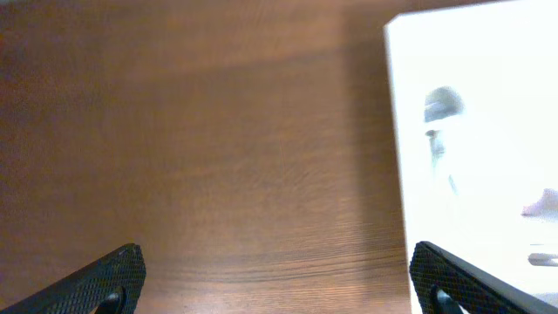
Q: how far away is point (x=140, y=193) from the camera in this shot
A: Roughly 0.364m
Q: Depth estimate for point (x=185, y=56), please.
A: Roughly 0.354m
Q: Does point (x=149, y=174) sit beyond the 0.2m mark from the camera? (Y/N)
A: Y
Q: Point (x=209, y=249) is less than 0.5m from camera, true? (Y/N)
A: Y
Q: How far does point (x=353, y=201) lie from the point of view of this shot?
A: Roughly 0.328m
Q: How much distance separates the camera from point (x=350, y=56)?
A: Roughly 0.326m
